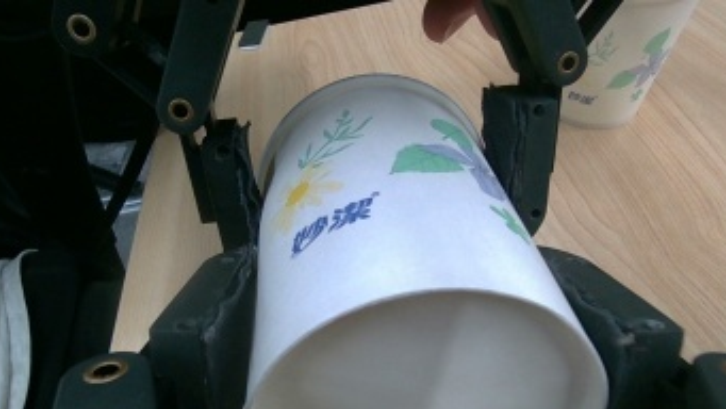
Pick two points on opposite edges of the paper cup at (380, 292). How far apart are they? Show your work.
Actual size ≈ 4.5 cm
Opposite edges: (258, 292), (561, 292)
Size in the image = 561 - 258 = 303 px
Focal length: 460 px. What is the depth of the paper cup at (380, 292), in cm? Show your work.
Distance from the camera = focal length × actual size / size in the image = 460 × 4.5 / 303 = 6.8 cm
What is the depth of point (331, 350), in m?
0.064
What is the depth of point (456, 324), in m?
0.063
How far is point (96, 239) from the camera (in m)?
0.388
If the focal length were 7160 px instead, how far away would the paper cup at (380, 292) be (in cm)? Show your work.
Distance from the camera = focal length × actual size / size in the image = 7160 × 4.5 / 303 = 106.3 cm
